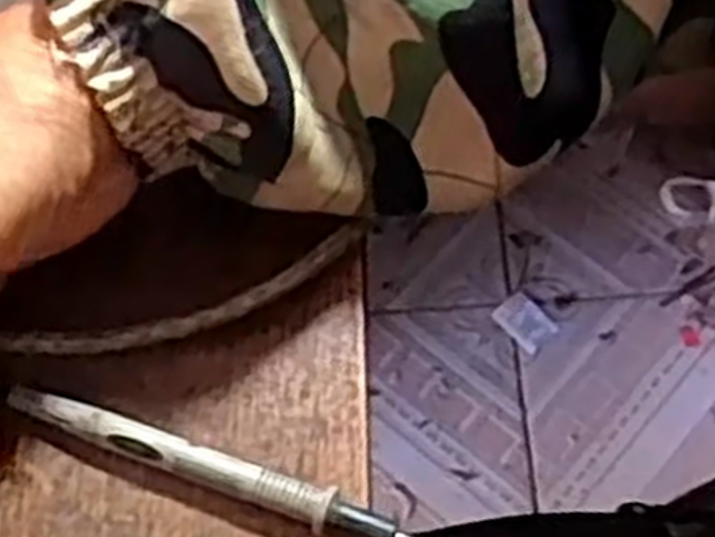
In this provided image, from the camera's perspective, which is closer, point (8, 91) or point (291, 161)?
point (8, 91)

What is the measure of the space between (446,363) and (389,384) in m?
0.059

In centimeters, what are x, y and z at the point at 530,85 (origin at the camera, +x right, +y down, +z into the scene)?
(4.7, -5.0, 32.9)

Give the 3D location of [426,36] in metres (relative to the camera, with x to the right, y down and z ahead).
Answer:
(0.018, -0.059, 0.307)

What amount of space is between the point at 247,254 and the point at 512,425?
83.3 cm

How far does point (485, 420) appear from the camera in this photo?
1153mm

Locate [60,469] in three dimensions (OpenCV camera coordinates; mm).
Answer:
(-80, 54, 329)

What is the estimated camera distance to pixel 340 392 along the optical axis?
13.26 inches

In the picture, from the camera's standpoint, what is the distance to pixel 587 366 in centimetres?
118.2

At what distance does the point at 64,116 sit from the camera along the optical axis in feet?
0.934

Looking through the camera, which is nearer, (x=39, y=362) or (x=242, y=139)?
(x=242, y=139)

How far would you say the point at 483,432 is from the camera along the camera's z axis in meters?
1.148

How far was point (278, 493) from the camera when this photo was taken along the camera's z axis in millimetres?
316

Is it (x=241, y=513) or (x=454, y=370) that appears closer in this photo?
(x=241, y=513)

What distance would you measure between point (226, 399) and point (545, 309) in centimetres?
89.3

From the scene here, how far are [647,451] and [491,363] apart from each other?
16.9 cm

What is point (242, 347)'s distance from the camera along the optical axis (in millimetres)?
345

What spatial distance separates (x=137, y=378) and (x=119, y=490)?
0.032 meters

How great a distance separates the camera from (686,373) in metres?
1.174

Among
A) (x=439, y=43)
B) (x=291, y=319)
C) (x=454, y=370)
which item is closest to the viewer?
(x=439, y=43)

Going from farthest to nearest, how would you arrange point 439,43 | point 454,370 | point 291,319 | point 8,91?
point 454,370
point 291,319
point 439,43
point 8,91

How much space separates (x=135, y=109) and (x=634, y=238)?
3.247ft

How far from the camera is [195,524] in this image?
0.323 metres
